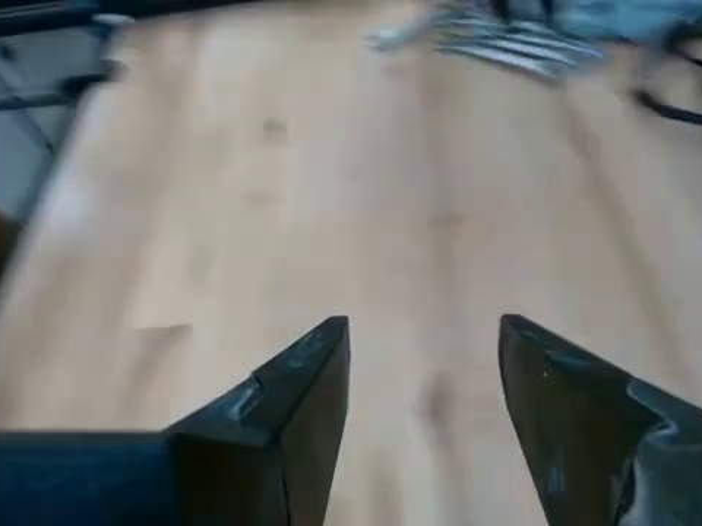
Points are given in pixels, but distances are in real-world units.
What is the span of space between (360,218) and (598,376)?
25.9cm

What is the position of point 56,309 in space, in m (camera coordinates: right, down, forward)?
(-0.192, 0.030, 0.321)

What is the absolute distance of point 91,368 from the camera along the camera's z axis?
29.2cm

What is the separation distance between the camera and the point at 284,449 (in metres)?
0.059

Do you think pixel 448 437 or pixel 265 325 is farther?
pixel 265 325

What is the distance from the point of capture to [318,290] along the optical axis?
299 mm

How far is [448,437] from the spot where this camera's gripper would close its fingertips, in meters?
0.150

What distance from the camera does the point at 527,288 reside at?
27.7cm

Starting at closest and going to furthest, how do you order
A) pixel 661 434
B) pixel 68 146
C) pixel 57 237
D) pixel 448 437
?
pixel 661 434 → pixel 448 437 → pixel 57 237 → pixel 68 146

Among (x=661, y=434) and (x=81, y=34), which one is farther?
(x=81, y=34)

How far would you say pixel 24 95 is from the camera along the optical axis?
47.6cm

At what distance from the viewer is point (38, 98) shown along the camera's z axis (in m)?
0.468

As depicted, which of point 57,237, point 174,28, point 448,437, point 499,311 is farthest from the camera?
point 174,28

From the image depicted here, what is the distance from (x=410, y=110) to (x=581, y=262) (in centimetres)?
18.1

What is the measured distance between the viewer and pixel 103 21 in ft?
1.704

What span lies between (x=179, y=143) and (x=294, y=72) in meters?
0.121

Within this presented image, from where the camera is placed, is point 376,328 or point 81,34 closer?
point 376,328

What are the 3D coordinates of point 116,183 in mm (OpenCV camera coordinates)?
(-182, -62, 382)

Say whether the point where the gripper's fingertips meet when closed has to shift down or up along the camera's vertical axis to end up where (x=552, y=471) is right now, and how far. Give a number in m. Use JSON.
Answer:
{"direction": "down", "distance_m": 0.018}

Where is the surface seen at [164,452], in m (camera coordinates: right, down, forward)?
(-0.014, 0.014, 0.036)

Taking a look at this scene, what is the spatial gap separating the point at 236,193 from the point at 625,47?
341 millimetres

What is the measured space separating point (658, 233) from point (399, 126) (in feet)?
0.643

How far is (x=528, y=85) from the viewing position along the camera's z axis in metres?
0.377

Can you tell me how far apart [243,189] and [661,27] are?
1.179 ft

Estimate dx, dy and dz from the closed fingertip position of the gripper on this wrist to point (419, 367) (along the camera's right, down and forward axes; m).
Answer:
(0.021, 0.039, 0.152)

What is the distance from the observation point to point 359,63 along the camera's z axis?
0.425m

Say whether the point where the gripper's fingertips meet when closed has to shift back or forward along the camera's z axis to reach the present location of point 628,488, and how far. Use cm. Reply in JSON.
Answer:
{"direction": "back", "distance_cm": 4.7}
